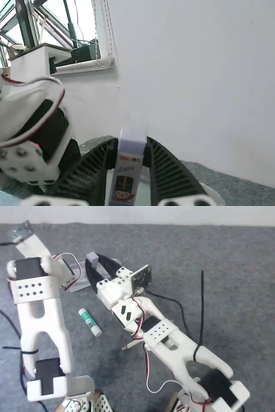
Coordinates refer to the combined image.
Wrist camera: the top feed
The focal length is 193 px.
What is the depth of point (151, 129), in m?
0.480
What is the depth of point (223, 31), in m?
0.321
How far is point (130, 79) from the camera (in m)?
0.490
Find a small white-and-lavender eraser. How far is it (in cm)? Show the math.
Pixel: (128, 172)
Edge pixels: (115, 166), (141, 170)
Span in the image = sqrt((141 - 115)**2 + (170 - 166)**2) = 26 px
Physical span ~ 1.7 cm
Depth = focal length * physical span / span in the image = 193 * 1.7 / 26 = 12.6 cm
